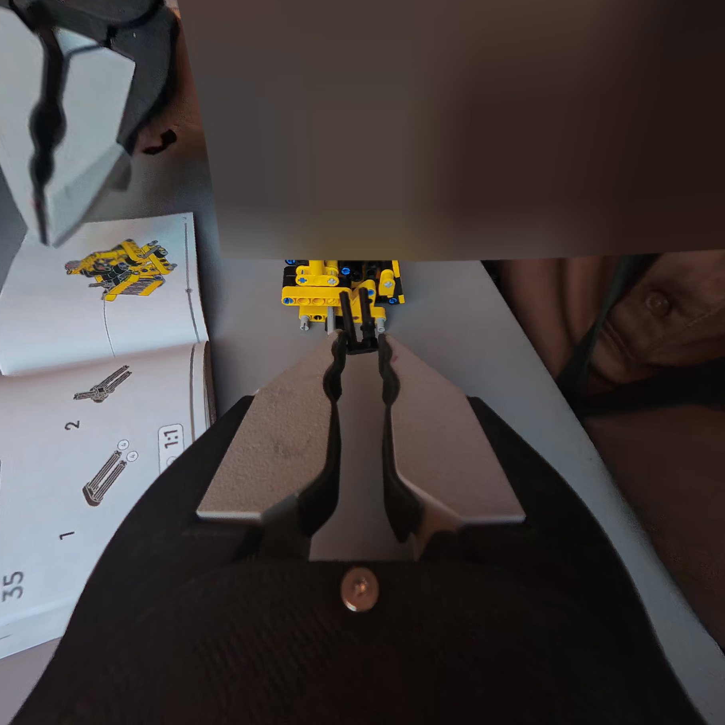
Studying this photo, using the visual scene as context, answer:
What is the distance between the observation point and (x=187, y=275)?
0.20 m

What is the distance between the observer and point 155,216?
0.24 meters

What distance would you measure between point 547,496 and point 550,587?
0.060 feet

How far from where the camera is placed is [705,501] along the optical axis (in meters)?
0.14

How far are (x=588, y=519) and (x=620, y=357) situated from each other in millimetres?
170

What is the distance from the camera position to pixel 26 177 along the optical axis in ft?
0.51

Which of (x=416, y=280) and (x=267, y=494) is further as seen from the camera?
(x=416, y=280)

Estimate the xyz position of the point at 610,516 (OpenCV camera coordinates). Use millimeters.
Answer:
(127, 78, 164)

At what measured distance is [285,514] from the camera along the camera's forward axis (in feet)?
0.21

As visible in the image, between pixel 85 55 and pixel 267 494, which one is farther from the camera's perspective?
pixel 85 55

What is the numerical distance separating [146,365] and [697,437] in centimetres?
26.4

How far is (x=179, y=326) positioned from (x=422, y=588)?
0.620 ft

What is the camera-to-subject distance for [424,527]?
69mm

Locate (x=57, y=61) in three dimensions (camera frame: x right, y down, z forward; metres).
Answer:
(-0.151, -0.149, 0.159)

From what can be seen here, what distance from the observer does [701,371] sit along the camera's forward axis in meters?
0.15

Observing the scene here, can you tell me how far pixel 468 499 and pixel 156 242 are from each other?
24.9 centimetres

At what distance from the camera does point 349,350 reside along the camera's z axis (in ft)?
0.49

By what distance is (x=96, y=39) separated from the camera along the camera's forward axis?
16.0cm

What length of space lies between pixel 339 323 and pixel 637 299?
17.0 cm

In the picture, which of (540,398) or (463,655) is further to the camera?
(540,398)

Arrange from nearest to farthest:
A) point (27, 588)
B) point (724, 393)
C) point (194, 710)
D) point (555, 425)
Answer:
point (194, 710)
point (27, 588)
point (724, 393)
point (555, 425)

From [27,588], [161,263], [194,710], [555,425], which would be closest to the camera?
[194,710]

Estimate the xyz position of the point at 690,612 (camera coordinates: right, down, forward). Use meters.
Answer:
(0.150, 0.114, 0.146)
